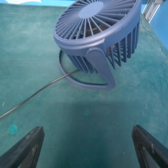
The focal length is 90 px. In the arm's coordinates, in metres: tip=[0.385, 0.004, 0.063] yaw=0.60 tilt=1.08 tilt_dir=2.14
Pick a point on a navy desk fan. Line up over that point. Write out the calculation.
Navy desk fan: at (96, 33)
Going straight down, the gripper lands at: (86, 139)
Offset right in the image ≈ 0.004 m
Offset up in the image ≈ 0.091 m
Image right, in the arm's axes = (cos(yaw), sin(yaw)) = (cos(0.60), sin(0.60)) = (0.825, 0.565)
Image up, in the arm's axes = (-sin(yaw), cos(yaw)) = (-0.565, 0.825)
Move = offset right * image right + offset up * image up = 0.004 * (0.825, 0.565) + 0.091 * (-0.565, 0.825) = (-0.048, 0.077) m
Target = tip + move = (0.385, 0.004) + (-0.048, 0.077) = (0.337, 0.081) m
Length of the move = sqrt((-0.048)^2 + 0.077^2) = 0.091 m
Lined up before moving (within 0.02 m)? 0.091 >= 0.02, so no
